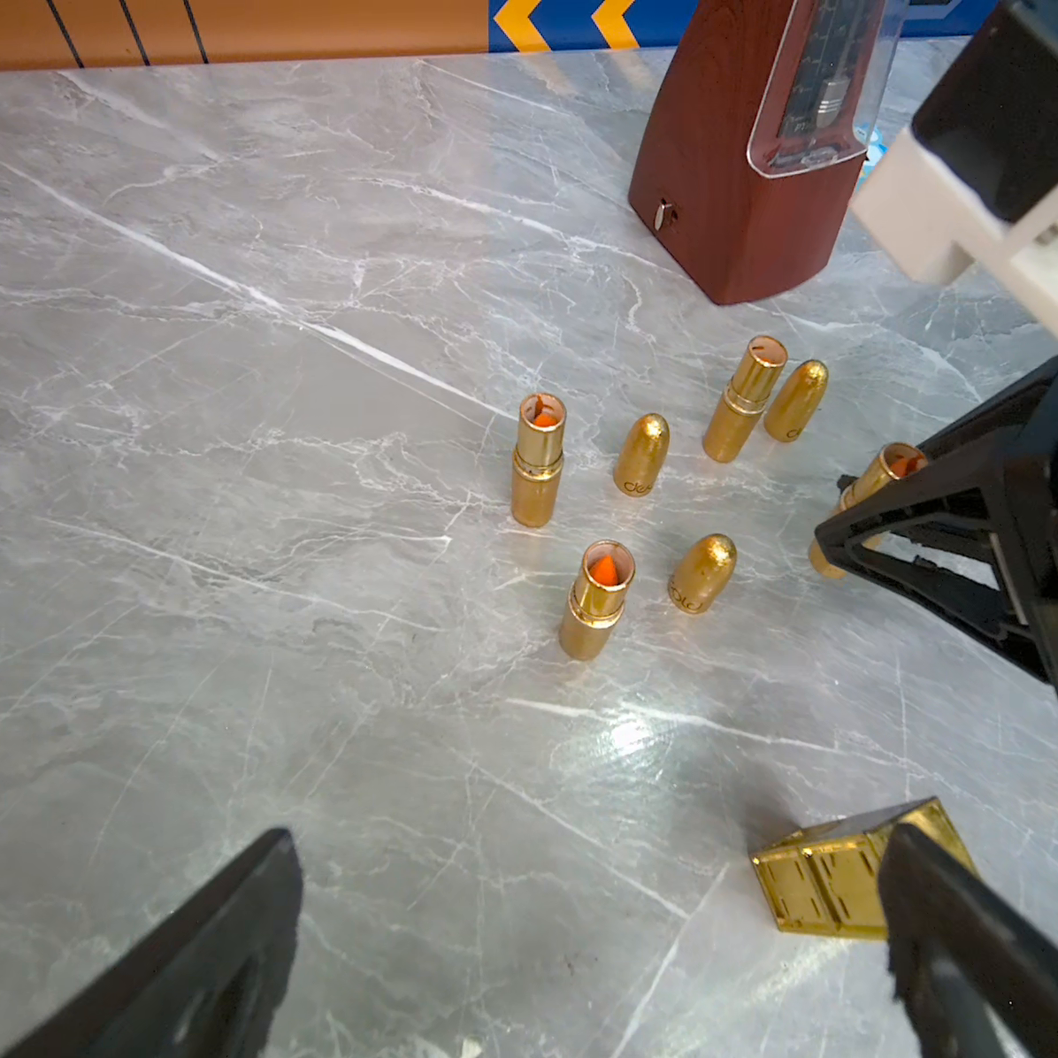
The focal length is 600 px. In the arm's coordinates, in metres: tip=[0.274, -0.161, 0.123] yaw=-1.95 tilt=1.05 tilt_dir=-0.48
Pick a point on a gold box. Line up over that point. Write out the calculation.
Gold box: at (816, 871)
Spot straight below the gripper: (537, 891)
Gap right in the image ≈ 0.073 m
Gap up in the image ≈ 0.003 m
Image right, in the arm's axes = (cos(yaw), sin(yaw)) = (cos(-1.95), sin(-1.95)) = (-0.370, -0.929)
Image up, in the arm's axes = (-sin(yaw), cos(yaw)) = (0.929, -0.370)
Move = gap right × image right + gap up × image up = 0.073 × (-0.370, -0.929) + 0.003 × (0.929, -0.370) = (-0.024, -0.069) m
Target = tip + move = (0.274, -0.161) + (-0.024, -0.069) = (0.250, -0.230) m
Length of the move = √((-0.024)² + (-0.069)²) = 0.073 m
Lined up before the move (within 0.02 m)? 0.073 ≥ 0.02, so no
